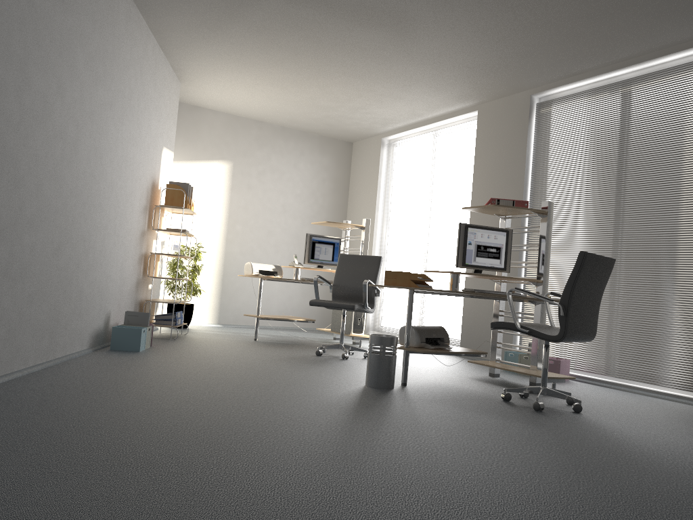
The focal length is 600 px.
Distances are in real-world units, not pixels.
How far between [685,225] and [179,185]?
491 cm

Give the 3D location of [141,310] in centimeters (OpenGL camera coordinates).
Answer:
(-218, -53, -637)

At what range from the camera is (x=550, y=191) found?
6214mm

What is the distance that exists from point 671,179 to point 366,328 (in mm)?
4698

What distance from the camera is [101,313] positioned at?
5.07 metres

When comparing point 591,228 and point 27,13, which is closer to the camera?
point 27,13

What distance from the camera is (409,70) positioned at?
6.25m

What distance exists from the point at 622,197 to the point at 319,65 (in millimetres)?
3281

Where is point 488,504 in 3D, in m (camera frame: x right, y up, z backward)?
(0.48, -0.83, -2.03)

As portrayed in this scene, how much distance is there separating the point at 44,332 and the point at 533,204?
15.7ft

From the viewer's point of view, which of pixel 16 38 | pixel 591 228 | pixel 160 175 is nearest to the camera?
pixel 16 38

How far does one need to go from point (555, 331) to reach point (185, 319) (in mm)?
4860

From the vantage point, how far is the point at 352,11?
501cm

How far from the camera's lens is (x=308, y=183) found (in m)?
9.13

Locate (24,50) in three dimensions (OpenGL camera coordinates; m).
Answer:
(-1.78, 1.16, -3.32)

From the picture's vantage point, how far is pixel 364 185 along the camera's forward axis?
30.0 ft

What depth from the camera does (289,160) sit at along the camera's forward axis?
8963mm

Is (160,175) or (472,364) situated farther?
(160,175)

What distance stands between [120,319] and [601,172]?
4759 millimetres

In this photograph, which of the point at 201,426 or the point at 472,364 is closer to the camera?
the point at 201,426

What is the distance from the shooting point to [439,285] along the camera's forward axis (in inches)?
304

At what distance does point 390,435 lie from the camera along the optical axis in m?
2.88

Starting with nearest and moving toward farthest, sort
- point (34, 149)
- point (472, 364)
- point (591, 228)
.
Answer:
point (34, 149) → point (591, 228) → point (472, 364)
